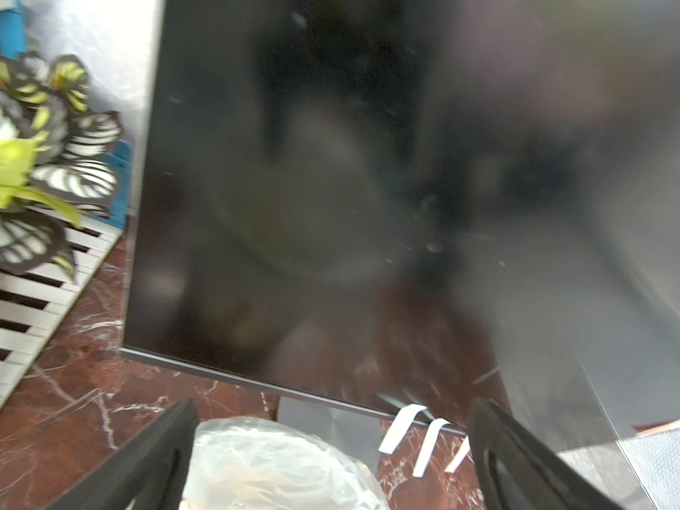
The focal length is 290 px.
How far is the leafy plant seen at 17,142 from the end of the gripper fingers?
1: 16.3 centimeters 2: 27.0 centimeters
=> 2: 27.0 centimeters
